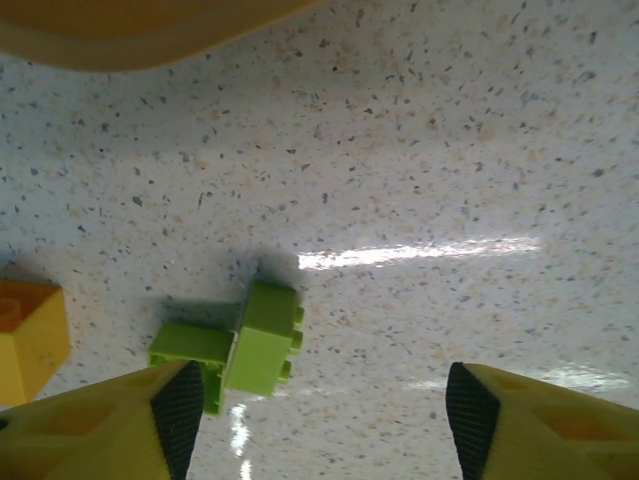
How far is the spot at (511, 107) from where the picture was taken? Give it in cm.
13.6 cm

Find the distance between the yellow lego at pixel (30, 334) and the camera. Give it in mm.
150 mm

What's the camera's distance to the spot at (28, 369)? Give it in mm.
152 mm

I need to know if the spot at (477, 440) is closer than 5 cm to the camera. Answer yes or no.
no

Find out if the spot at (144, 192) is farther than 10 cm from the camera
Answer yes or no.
yes

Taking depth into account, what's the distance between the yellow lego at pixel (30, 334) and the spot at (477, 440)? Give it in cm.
16.1 cm

